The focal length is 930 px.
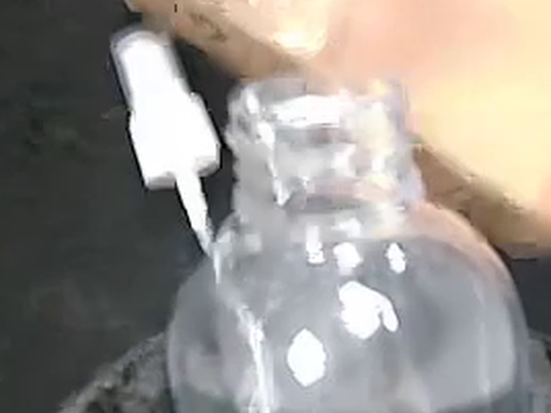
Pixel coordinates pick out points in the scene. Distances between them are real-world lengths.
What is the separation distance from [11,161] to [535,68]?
168mm

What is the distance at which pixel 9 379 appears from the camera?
0.28 metres

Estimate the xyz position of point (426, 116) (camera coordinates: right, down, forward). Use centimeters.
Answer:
(4.8, -2.9, 29.5)

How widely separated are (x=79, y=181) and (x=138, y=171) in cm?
1.8

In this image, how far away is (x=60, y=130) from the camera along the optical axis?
0.950 ft

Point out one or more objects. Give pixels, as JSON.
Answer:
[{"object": "clear uncapped bottle", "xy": [342, 264]}]

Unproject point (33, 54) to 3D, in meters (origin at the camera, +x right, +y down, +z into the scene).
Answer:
(-0.072, -0.046, 0.292)

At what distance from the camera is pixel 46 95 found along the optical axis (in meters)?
0.29

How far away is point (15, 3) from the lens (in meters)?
0.29

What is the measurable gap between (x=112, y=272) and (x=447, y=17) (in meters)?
0.13

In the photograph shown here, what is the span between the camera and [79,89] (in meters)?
0.29

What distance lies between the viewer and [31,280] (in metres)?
0.28

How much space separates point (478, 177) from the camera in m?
0.26

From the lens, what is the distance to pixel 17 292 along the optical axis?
11.15 inches

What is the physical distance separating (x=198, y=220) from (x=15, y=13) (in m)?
0.08
